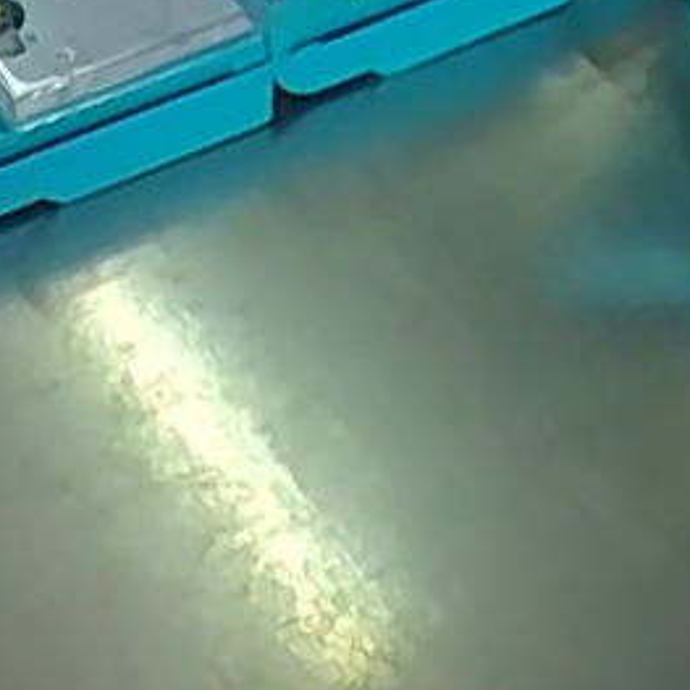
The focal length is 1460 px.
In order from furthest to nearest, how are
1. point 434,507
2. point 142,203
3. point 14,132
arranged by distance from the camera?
point 142,203 → point 14,132 → point 434,507

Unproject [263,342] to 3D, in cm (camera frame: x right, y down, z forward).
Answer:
(-2.3, -0.1, 40.4)

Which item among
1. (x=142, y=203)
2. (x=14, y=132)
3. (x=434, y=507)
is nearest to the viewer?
(x=434, y=507)

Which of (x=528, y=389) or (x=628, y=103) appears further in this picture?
(x=628, y=103)

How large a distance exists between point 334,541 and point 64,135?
0.148m

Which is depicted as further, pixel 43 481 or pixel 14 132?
pixel 14 132

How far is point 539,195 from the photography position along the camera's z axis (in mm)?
467

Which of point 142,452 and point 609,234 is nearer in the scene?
point 142,452

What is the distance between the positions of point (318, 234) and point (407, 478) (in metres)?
0.088

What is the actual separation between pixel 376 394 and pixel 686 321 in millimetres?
110

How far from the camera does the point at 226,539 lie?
363 mm

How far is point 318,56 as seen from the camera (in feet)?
1.515

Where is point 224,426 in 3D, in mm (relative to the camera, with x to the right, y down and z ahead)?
(-32, 22, 388)

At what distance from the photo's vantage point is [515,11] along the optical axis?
0.496m

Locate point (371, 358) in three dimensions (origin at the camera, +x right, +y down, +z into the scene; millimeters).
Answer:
(7, 4, 402)

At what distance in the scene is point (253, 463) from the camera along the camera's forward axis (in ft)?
1.245

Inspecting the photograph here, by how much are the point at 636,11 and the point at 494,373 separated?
18.9cm

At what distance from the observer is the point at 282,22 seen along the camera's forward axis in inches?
17.63

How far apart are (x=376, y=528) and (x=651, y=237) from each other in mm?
147

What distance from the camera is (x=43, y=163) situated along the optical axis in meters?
0.427

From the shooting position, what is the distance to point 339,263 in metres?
0.423

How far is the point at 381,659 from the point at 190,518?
0.061 metres

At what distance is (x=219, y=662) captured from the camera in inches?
13.42
